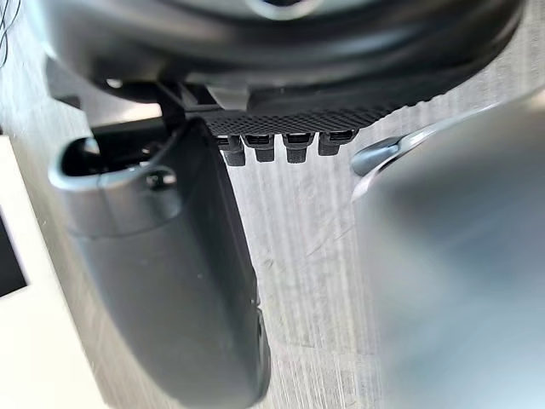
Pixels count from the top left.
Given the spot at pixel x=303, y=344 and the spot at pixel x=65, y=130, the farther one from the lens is the spot at pixel x=65, y=130.
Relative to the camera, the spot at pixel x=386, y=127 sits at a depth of 56 centimetres.
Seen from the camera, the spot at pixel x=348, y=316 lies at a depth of 72 centimetres.
